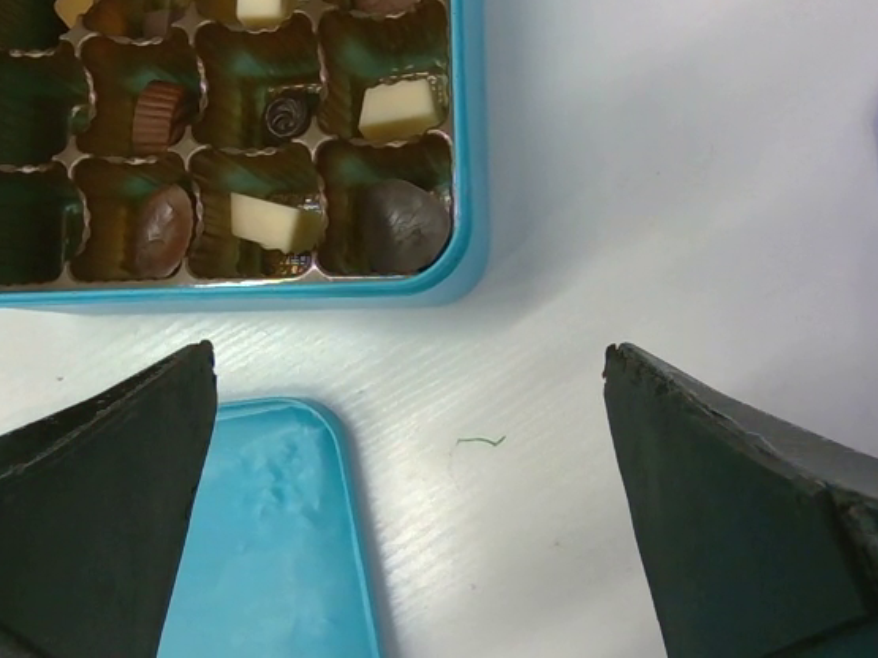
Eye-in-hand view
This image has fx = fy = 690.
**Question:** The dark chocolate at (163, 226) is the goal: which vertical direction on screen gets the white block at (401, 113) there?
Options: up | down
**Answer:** down

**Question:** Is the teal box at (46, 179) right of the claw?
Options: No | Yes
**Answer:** No

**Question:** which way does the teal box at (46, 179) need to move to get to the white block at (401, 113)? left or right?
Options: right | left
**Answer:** right

